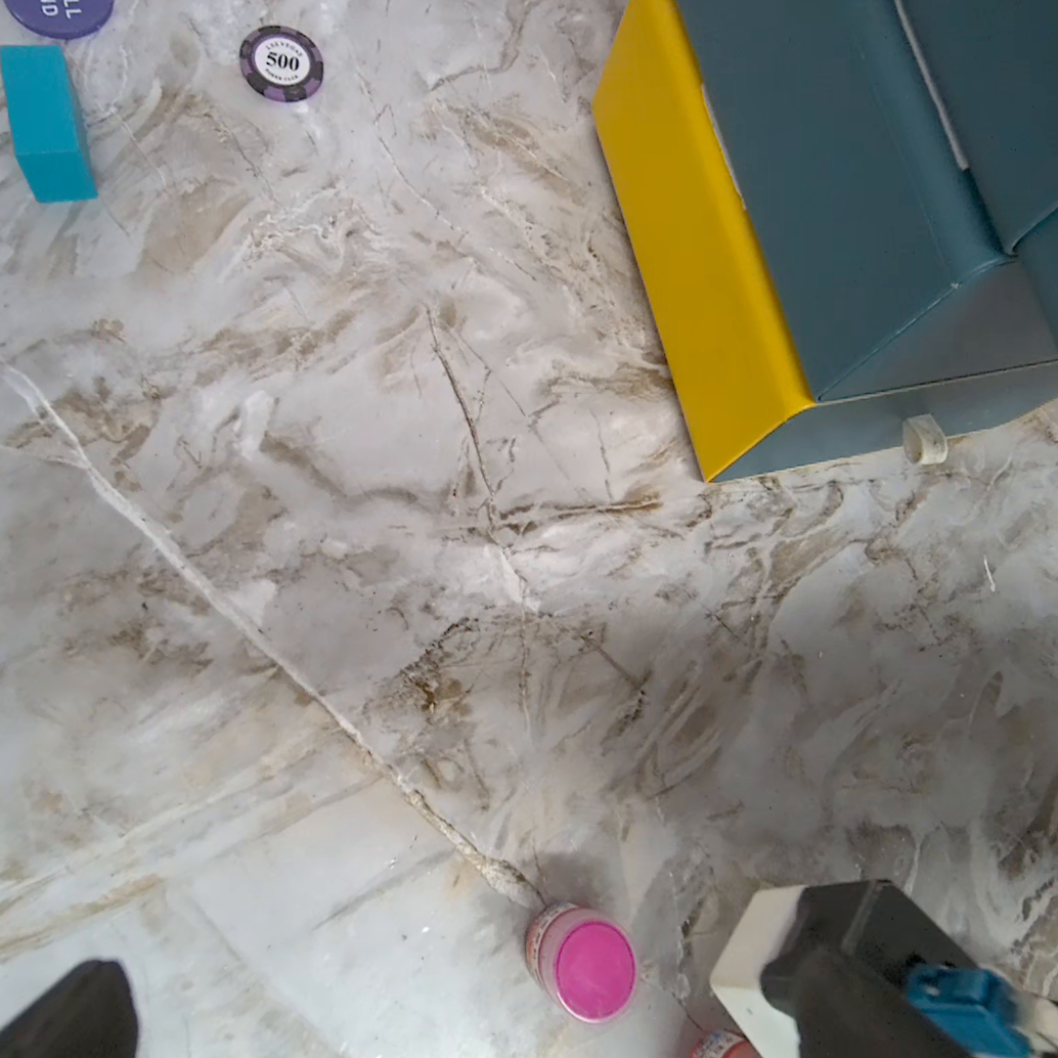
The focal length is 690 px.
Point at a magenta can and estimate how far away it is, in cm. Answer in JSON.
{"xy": [579, 946], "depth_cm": 23.9}
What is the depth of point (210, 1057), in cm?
24.0
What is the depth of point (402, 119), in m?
0.343
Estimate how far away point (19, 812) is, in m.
0.246
